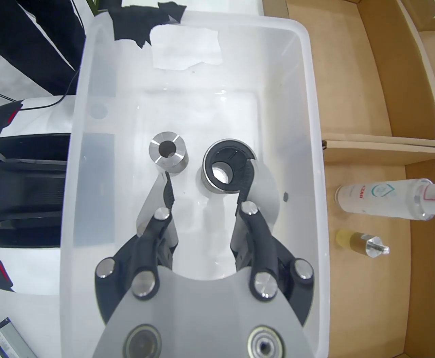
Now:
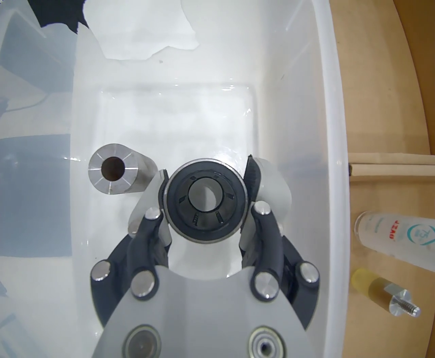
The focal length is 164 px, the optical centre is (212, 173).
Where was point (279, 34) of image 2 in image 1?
[278, 57]
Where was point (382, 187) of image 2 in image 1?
[355, 167]
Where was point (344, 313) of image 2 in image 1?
[325, 216]
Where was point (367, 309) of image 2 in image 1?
[351, 263]
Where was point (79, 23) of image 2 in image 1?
[145, 41]
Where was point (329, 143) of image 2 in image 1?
[309, 120]
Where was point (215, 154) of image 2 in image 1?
hidden
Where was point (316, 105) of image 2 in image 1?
[301, 100]
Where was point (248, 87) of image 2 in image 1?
[253, 93]
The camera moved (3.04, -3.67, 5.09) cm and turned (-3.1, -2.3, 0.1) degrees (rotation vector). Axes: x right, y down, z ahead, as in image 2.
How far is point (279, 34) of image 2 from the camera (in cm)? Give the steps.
In image 1: (278, 57)
Lens distortion: too large to triangulate
Estimated depth ≈ 10.9 cm
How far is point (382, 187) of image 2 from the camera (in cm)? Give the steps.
In image 1: (355, 167)
Lens distortion: too large to triangulate
Estimated depth ≈ 16.3 cm
